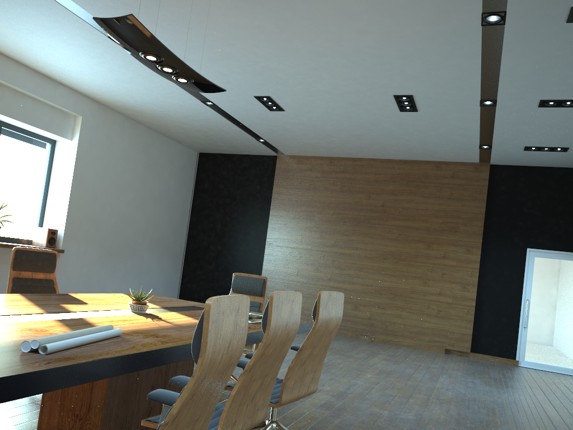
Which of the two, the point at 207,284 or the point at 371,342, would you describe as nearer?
the point at 371,342

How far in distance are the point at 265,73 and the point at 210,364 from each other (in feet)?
18.3

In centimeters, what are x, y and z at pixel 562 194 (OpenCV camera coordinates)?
(505, -80, 907)

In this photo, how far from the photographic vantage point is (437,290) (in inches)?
377

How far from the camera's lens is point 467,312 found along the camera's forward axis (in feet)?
30.7

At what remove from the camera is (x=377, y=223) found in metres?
10.1

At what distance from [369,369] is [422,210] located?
4.13m

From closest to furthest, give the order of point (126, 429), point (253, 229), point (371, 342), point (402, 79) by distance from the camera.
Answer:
point (126, 429) → point (402, 79) → point (371, 342) → point (253, 229)

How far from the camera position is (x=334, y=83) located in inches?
257

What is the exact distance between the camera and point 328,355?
7.49 meters

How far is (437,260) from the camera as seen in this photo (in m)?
9.64

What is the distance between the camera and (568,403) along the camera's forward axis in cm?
624

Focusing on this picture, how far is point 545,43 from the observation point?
4826mm

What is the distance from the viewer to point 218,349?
1540 mm

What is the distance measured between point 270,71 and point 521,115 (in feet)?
11.4

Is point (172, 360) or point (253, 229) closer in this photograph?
point (172, 360)

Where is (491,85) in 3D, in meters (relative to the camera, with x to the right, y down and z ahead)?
(2.47, -1.83, 5.97)

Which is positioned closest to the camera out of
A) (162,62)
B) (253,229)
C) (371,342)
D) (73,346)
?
(73,346)

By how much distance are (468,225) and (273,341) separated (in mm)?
8031

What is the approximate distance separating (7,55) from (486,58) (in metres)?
6.39

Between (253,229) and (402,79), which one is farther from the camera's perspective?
(253,229)

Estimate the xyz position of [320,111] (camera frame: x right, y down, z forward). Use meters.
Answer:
(0.53, -1.97, 7.71)

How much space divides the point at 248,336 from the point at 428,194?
7515 millimetres
